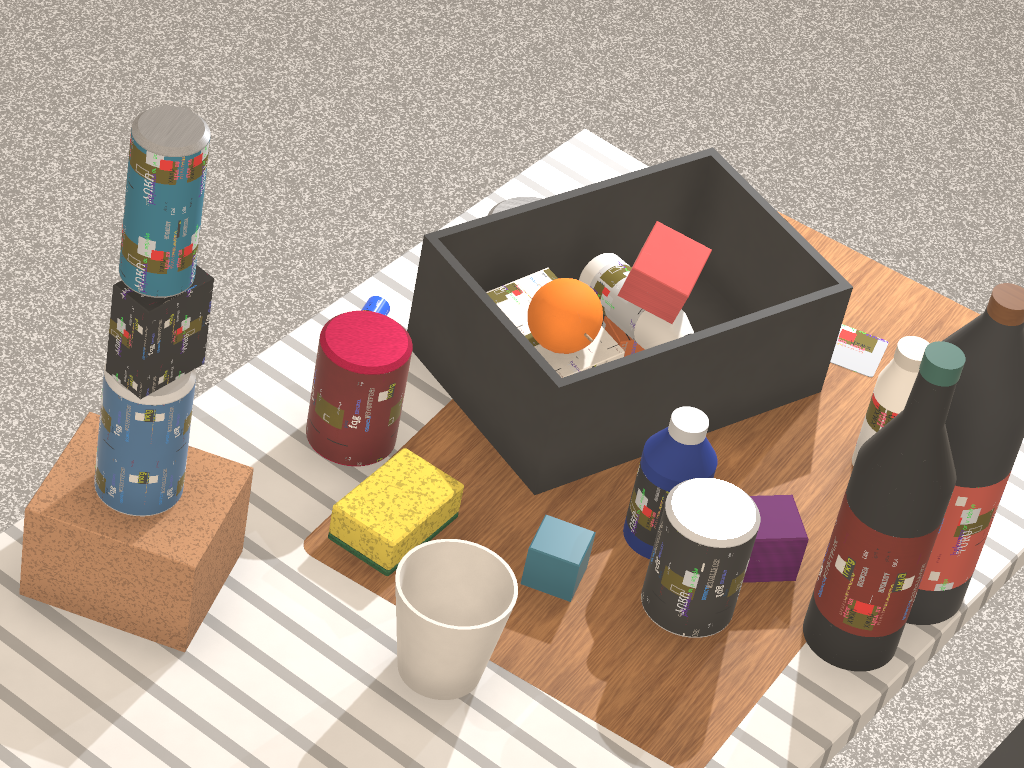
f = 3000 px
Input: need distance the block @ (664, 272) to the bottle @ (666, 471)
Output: I get 0.20 m.
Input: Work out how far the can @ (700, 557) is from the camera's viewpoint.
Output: Roughly 2.28 m from the viewpoint.
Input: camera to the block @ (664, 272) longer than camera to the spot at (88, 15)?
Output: nope
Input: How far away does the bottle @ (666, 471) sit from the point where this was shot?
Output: I'd estimate 2.34 m.
